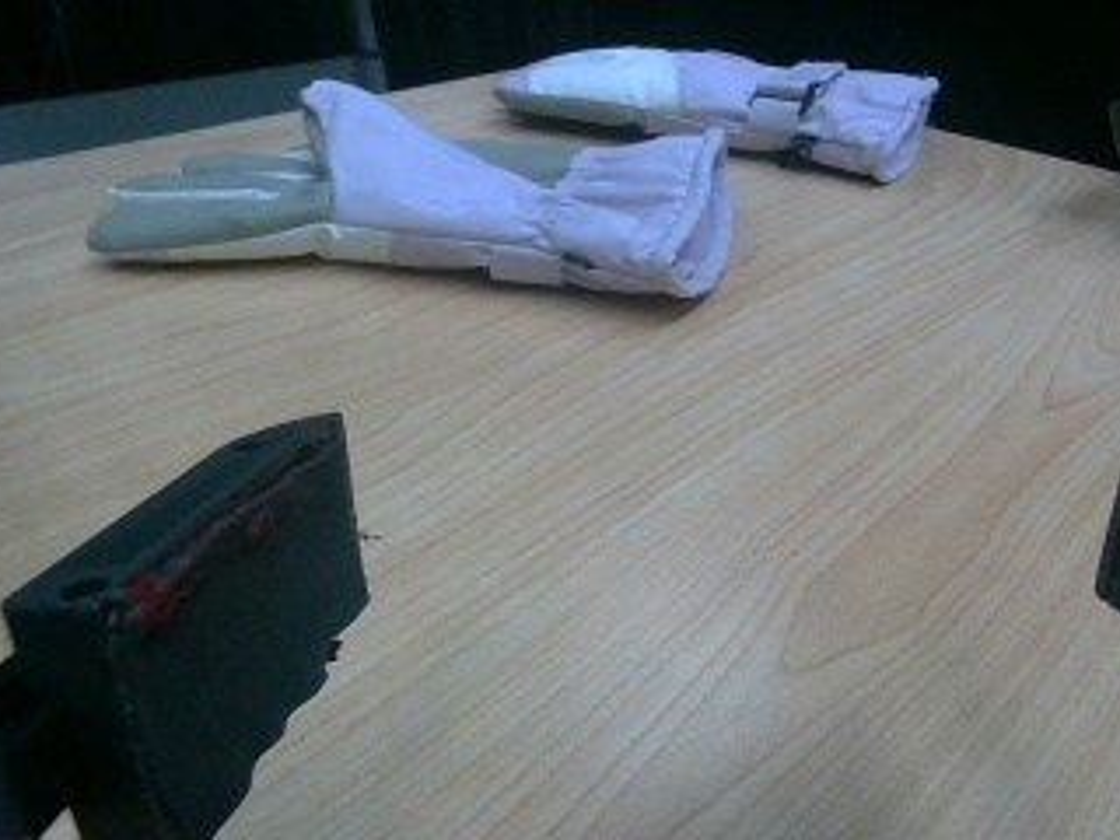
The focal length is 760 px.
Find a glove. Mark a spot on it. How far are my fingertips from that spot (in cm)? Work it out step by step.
Where the fingertips would meet: pixel (723, 470), depth ≈ 11.4 cm
Glove: pixel (820, 113), depth ≈ 37.4 cm
Forward = object depth - fingertip depth = 37.4 - 11.4 = 26.0 cm
Right of the fingertips ≈ 7.1 cm
Down from the fingertips ≈ -15.9 cm
Straight-line distance = √(forward² + right² + down²) = √(26.0² + 7.1² + (-15.9)²) = 31.3 cm
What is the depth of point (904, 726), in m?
0.142
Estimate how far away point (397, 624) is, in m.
0.160
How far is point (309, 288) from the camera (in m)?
0.283
